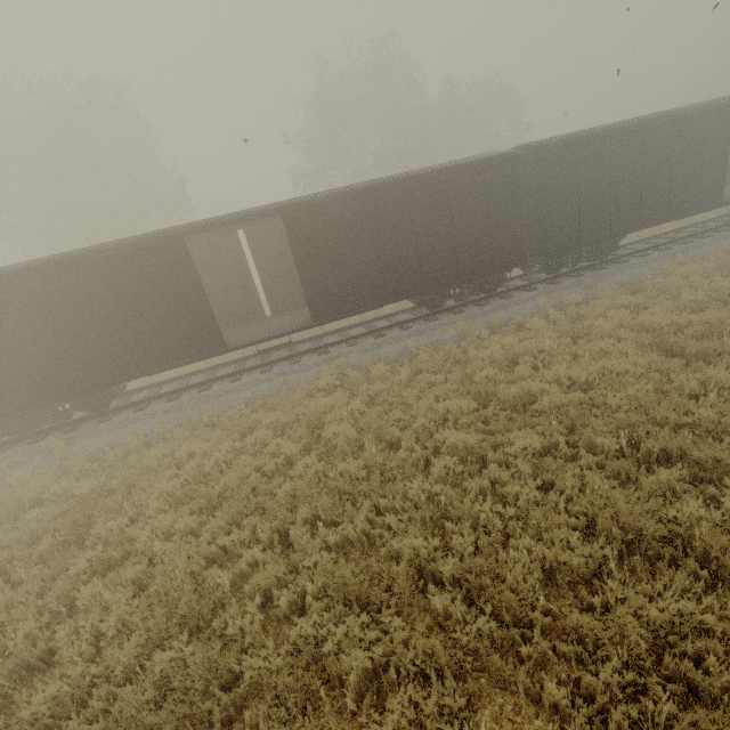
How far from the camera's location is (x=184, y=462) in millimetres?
8711

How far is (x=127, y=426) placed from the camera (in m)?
11.2

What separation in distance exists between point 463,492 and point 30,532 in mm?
8644

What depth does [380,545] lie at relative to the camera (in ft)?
17.9

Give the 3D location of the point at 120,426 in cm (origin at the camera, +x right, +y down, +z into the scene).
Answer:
(-754, 188, 1124)

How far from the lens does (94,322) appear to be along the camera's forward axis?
10.3m

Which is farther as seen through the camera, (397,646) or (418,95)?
(418,95)

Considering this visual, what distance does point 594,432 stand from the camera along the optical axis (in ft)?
20.1

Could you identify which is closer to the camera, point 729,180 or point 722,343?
point 722,343

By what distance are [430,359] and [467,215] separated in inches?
204

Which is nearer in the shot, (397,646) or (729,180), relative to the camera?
(397,646)

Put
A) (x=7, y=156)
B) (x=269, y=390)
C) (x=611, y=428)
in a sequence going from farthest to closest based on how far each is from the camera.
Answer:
(x=7, y=156)
(x=269, y=390)
(x=611, y=428)

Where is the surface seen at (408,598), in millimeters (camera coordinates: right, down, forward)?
(553, 2936, 4594)

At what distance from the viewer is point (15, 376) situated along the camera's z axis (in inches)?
402

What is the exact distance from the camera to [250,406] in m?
10.5

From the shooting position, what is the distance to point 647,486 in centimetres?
516

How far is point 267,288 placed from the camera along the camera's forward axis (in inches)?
565

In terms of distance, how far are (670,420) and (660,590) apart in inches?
130

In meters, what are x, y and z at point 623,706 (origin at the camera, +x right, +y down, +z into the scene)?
(2.17, 2.88, 3.07)

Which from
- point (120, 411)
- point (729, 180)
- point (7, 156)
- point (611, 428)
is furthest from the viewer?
point (7, 156)

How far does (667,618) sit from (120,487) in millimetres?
9513

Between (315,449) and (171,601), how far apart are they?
383 cm

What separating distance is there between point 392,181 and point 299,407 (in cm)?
731
